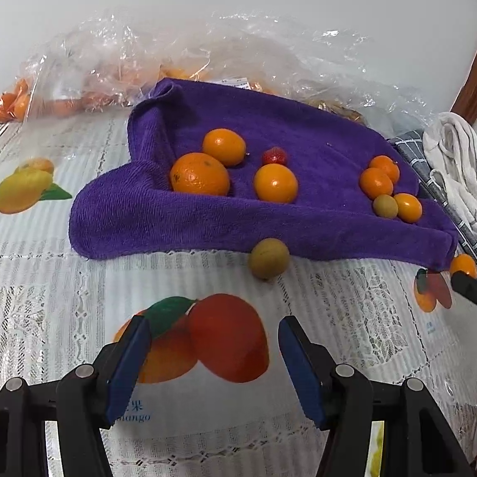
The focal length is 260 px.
Someone facing the camera is told to glance toward the purple towel at 129,210. With 12 o'clock straight ahead, should they glance nearer 9 o'clock or 3 o'clock?
1) 9 o'clock
2) 3 o'clock
2
Which way should I slide the picture under the crop box to centre the grey checked cloth at 410,142, left or right?
1) left
2) right
1
